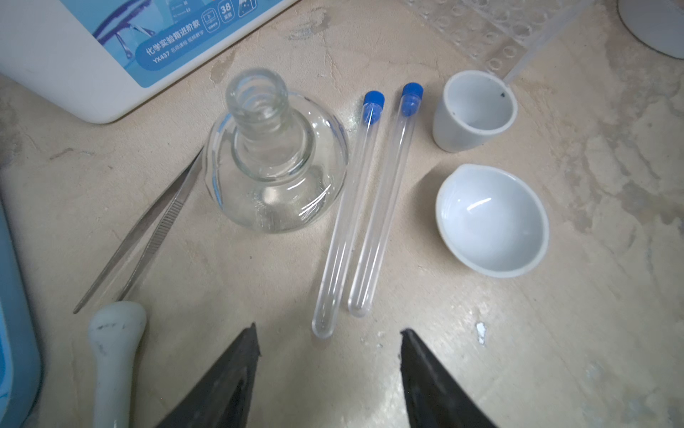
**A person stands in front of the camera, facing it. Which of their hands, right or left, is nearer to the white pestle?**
right

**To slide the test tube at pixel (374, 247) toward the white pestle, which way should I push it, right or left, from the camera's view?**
left

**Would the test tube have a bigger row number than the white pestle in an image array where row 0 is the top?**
no

